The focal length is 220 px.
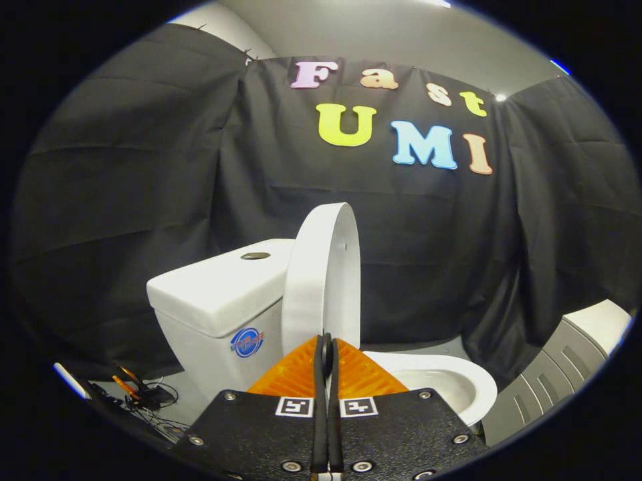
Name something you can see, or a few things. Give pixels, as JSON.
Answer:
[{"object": "round blue sticker", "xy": [247, 343]}, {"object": "toilet lid", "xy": [326, 274]}, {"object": "black cloth wall", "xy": [132, 187]}, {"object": "grey cabinet", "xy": [559, 367]}, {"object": "round metallic flush button", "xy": [255, 256]}, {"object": "toilet bowl", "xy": [466, 384]}]

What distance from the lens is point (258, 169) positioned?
998mm

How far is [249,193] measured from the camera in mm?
1010

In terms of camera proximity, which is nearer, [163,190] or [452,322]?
[163,190]

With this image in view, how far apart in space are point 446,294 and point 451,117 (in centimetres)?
116.8

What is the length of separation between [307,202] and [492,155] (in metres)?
1.111

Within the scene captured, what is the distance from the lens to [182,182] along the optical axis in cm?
80.3

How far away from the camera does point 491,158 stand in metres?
0.877

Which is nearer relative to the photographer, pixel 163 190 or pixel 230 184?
pixel 163 190

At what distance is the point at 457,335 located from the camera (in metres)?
1.018

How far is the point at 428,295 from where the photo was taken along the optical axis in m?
0.996

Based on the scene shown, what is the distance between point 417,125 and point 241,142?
3.079 ft

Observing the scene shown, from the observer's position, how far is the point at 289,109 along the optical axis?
0.987 meters

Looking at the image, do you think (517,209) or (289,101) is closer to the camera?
(517,209)

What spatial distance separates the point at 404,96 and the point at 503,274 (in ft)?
4.233

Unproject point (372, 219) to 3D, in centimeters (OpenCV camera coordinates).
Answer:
(24.0, -11.4, 99.7)

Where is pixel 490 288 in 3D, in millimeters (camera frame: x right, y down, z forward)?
(934, 294, 918)

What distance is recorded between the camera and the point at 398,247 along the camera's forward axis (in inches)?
38.88
